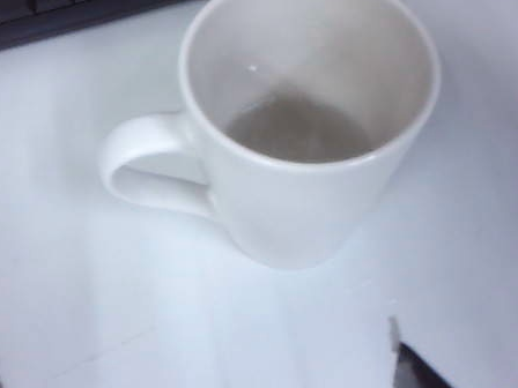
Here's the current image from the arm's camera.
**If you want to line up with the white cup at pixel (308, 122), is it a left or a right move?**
right

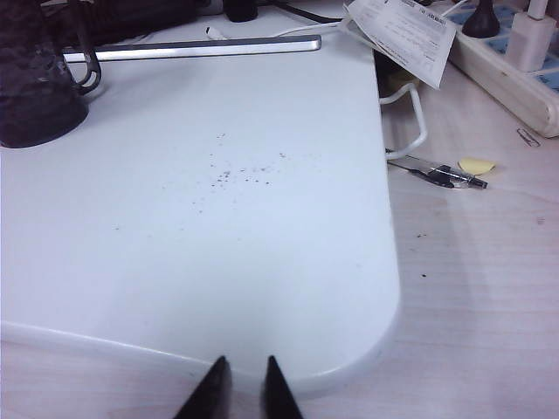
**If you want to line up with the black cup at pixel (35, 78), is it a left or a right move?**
left

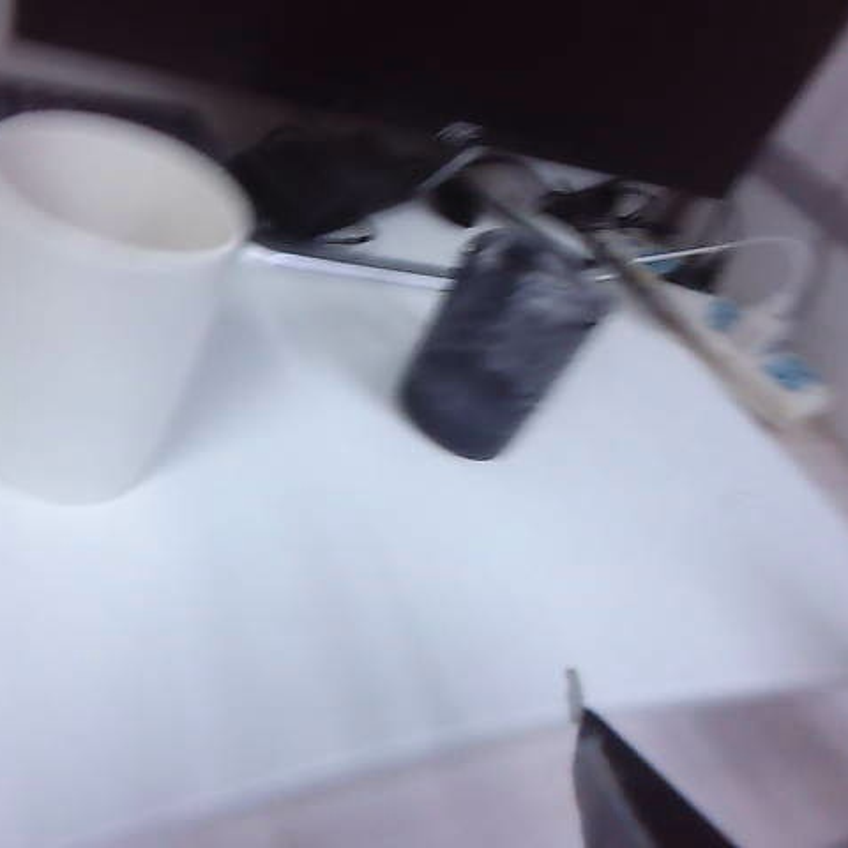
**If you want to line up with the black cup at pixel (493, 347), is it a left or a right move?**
right

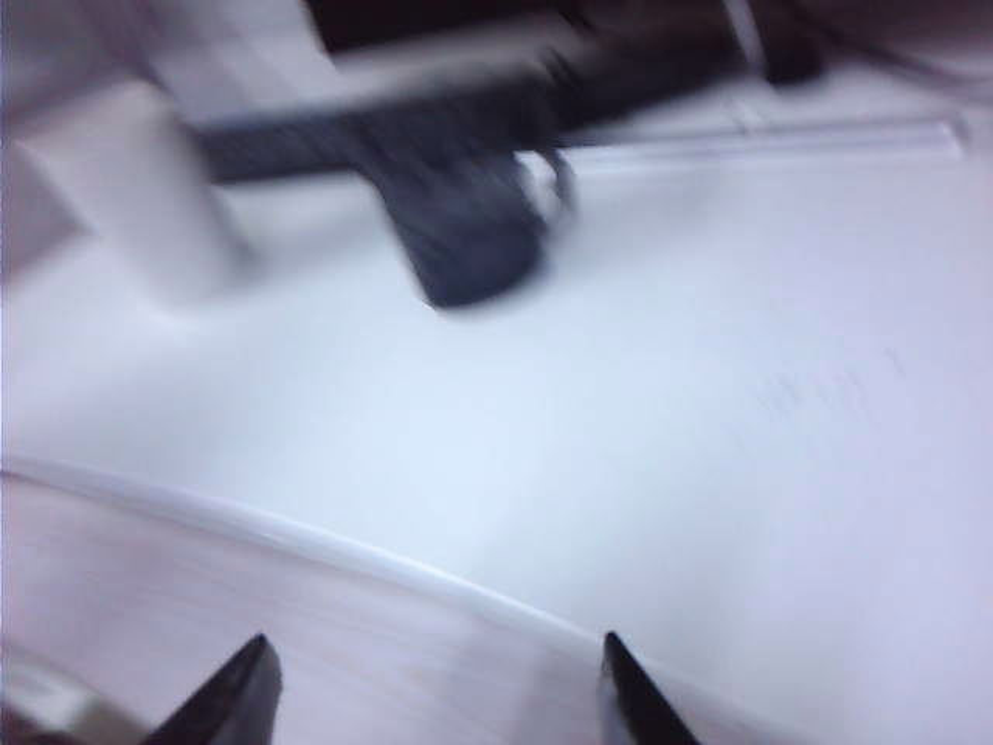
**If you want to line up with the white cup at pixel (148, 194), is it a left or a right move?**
left

